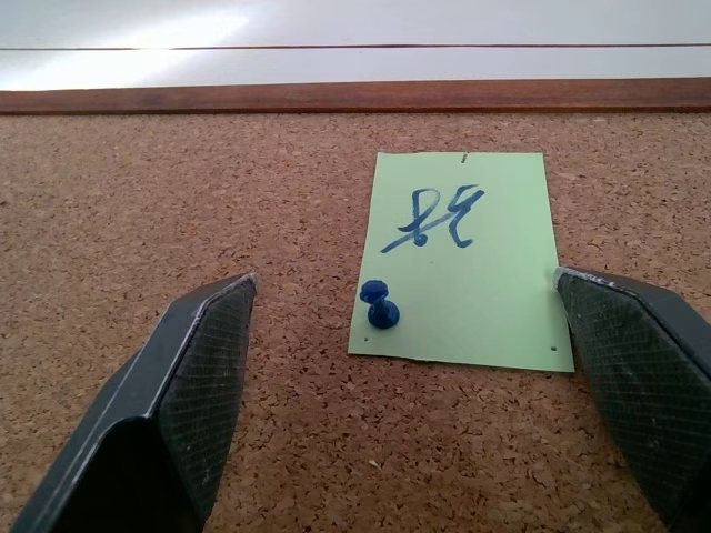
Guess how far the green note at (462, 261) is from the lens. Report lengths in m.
about 0.119 metres

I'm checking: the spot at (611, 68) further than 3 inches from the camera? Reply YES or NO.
YES

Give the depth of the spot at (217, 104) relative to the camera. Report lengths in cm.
about 18.3 centimetres

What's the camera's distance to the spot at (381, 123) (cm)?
about 16.2 centimetres

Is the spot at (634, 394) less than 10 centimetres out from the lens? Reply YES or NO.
YES

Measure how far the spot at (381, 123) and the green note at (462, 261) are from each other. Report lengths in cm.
about 7.0 centimetres

